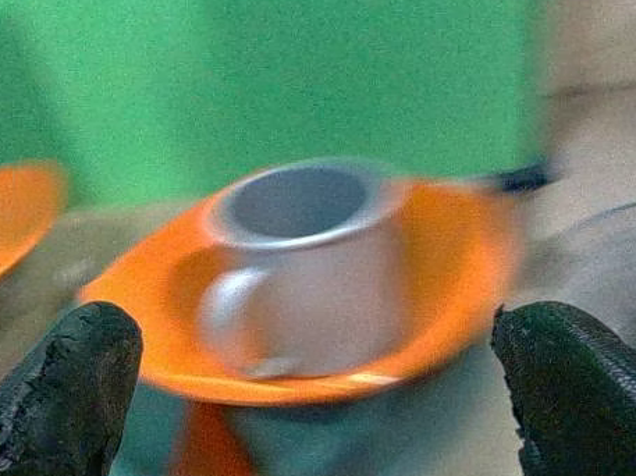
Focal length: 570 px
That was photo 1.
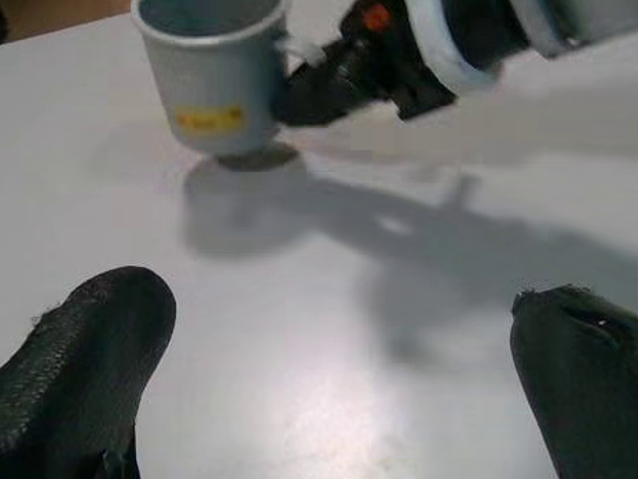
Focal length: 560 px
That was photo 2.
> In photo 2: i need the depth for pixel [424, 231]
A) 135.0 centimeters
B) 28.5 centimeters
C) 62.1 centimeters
B
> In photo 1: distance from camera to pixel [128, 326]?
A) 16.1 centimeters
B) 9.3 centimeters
B
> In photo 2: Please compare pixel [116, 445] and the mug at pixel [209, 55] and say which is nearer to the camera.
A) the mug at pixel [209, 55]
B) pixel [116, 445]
B
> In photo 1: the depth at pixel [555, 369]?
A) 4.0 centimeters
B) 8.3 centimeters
B
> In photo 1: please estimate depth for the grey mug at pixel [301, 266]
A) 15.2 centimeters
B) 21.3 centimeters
B
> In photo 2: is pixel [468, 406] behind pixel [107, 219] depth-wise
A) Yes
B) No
B
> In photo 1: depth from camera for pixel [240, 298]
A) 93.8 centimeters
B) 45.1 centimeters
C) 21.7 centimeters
C
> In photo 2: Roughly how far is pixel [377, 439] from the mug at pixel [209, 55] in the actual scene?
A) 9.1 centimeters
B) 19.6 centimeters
B
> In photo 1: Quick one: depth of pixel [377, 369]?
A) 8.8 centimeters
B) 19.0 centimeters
B
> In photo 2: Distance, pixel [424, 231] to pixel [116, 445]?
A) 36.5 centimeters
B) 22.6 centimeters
B
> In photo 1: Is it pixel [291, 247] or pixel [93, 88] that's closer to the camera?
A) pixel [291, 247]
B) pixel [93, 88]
A
